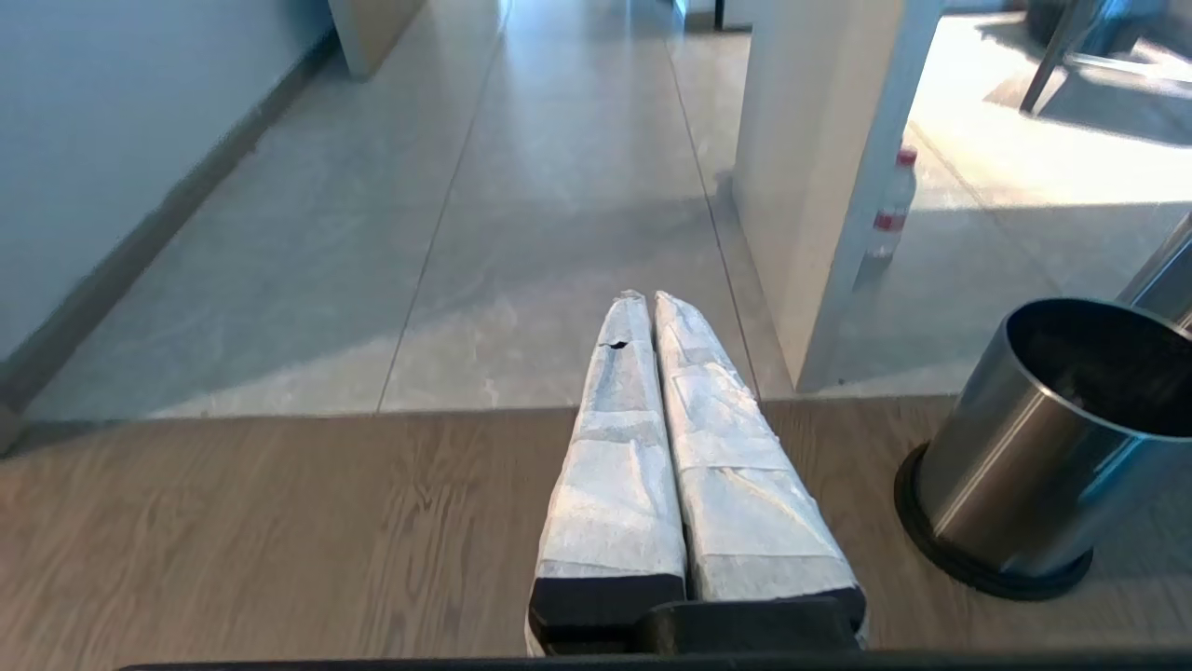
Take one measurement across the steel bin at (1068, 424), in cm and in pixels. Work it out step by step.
Real span ≈ 36.2 cm
Edge pixels: (959, 581), (1147, 314)
Span in pixels = √((1147 - 959)² + (581 - 314)²) = 327 px
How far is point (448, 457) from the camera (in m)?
0.890
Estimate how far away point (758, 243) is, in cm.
116.1
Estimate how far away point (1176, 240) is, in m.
0.748
